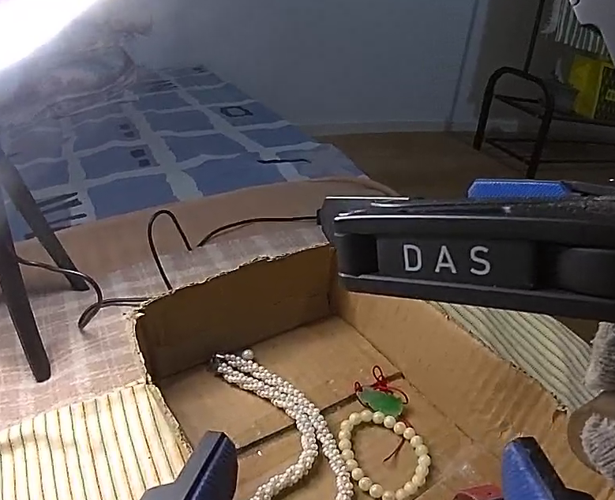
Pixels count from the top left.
Point x=364, y=435 or the shallow cardboard box at x=237, y=310: which one is farther away from the camera?
the shallow cardboard box at x=237, y=310
Which is the more faraway one, the black tripod at x=11, y=283 or point x=466, y=137?
point x=466, y=137
Could you estimate how far the green pendant at x=383, y=402 is from the camera?
301 mm
ok so point x=34, y=152 and point x=181, y=26, which one is further away from the camera in this shot
point x=181, y=26
